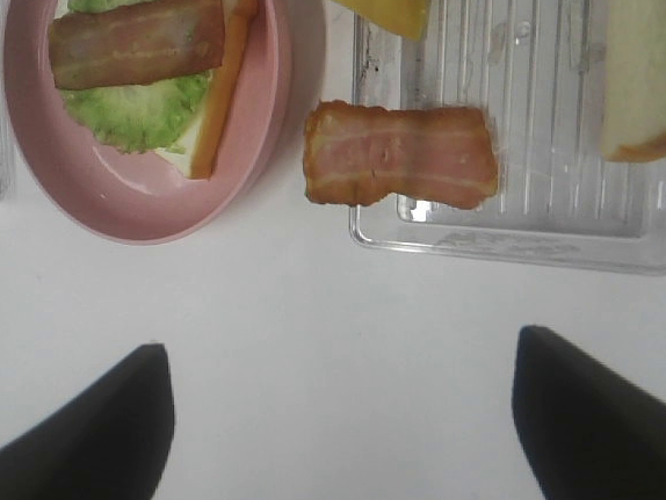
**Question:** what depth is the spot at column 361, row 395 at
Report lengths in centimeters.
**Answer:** 33.4cm

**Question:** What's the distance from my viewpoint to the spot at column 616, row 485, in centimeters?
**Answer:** 8.3cm

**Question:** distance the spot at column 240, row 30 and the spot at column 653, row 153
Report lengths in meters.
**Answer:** 0.217m

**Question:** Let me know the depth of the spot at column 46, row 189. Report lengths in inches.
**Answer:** 14.4in

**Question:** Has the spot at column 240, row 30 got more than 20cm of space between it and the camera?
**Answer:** yes

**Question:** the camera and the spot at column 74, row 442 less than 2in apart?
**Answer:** no

